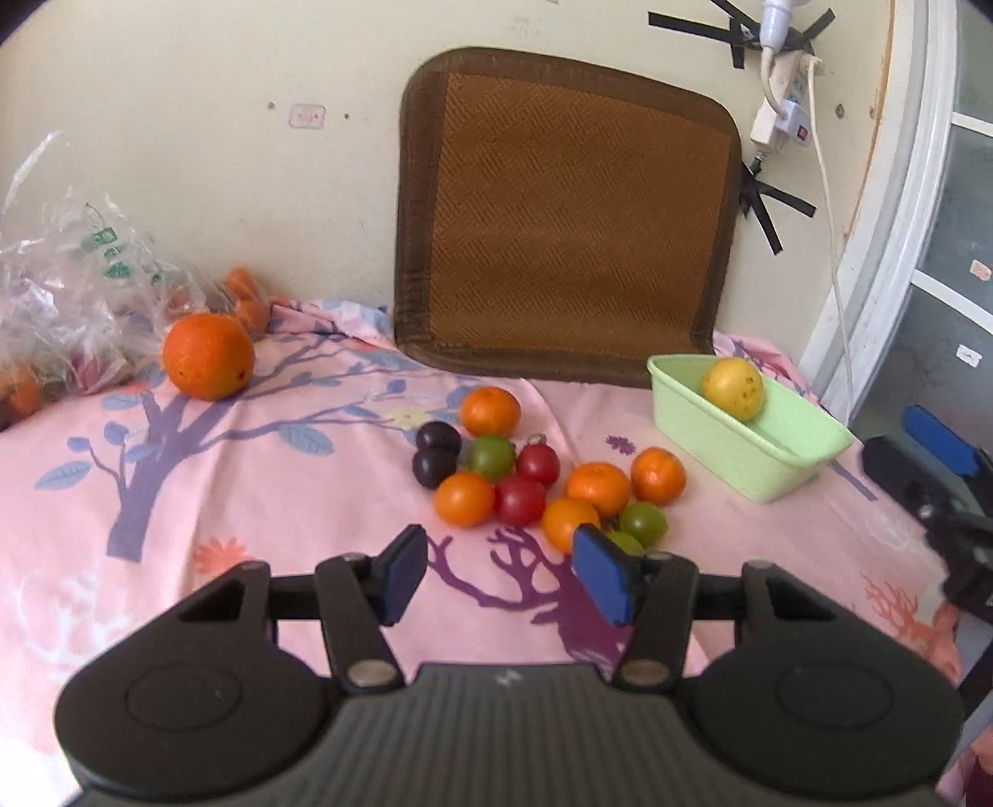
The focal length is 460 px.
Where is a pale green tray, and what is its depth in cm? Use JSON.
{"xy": [770, 455], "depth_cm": 28.8}
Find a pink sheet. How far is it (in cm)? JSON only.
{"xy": [132, 494], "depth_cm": 19.9}
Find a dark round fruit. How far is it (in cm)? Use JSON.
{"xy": [432, 466], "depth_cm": 25.9}
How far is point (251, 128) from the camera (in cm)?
32.7
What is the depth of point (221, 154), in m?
0.331
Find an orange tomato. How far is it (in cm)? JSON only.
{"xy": [597, 483], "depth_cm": 25.9}
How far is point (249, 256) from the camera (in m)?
0.401
